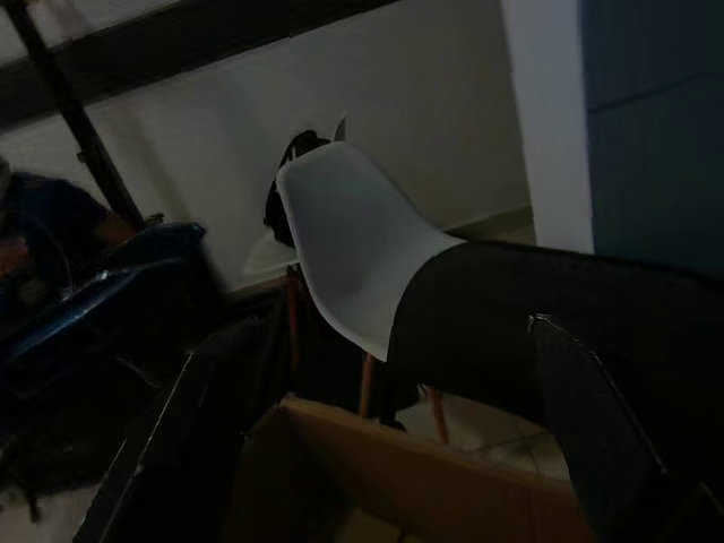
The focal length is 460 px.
Need to know if the point at 303,192 is further from the camera than the point at 311,414. Return a boolean.

True

How far back from the lens is the point at 423,295?

54 cm, roughly.

Are the camera and the point at 562,177 more than 20 cm apart? Return a boolean.

True

Report the depth value at the point at 651,188.

That's 39 cm.

Is the point at 629,456 farther from the camera than the point at 420,337, or is it the other way around?

The point at 420,337 is farther.

In the actual world, the point at 420,337 is how far from the point at 303,192?

It's about 60 cm.

How far is the point at 423,295 located from the point at 562,177?

They're about 20 cm apart.

